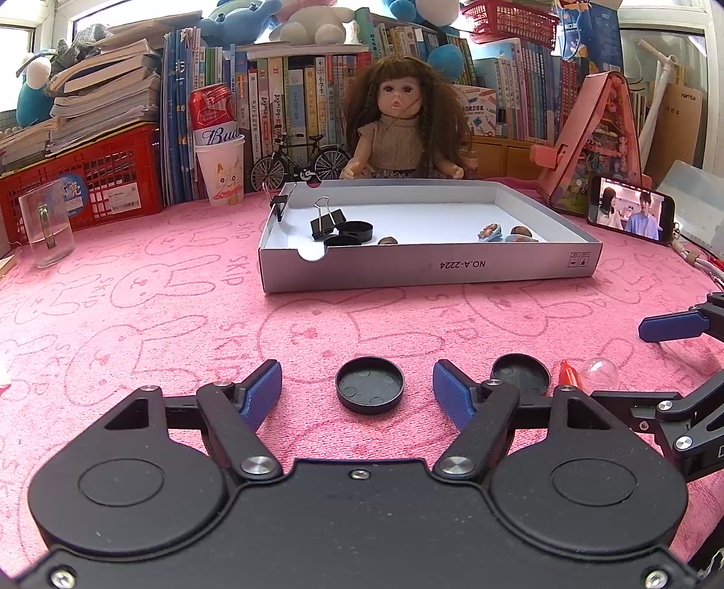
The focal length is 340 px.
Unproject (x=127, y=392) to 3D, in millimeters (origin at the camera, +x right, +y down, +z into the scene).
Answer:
(-130, 60, 150)

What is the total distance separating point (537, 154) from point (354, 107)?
30.2 cm

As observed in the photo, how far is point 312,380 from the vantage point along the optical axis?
170 mm

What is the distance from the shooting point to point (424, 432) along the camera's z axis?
14.0 centimetres

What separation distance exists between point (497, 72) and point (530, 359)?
61.1 cm

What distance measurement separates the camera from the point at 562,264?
0.850 ft

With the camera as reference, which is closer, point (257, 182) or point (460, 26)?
point (257, 182)

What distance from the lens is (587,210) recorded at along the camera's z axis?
420 mm

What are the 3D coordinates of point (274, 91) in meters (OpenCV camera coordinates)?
(-0.142, -0.324, 0.488)

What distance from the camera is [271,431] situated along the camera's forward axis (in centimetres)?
14.0

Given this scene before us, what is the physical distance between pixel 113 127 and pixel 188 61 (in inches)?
6.07

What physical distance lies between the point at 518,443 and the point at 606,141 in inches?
20.16

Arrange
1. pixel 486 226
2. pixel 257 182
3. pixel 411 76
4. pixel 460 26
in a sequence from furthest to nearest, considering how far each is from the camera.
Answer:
pixel 460 26 → pixel 257 182 → pixel 411 76 → pixel 486 226

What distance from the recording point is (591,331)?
201 millimetres

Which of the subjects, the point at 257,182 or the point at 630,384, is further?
the point at 257,182

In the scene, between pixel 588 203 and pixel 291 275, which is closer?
pixel 291 275

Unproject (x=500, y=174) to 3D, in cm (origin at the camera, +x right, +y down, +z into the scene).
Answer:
(27.9, -21.9, 60.4)

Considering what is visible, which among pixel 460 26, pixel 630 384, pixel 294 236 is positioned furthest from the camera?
pixel 460 26

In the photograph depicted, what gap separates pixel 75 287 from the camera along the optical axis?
0.829 ft

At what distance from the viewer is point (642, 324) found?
7.42 inches

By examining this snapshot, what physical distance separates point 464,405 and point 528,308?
15.2cm

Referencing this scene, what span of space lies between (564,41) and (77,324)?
1043mm

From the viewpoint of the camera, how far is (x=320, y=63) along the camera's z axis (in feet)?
1.597
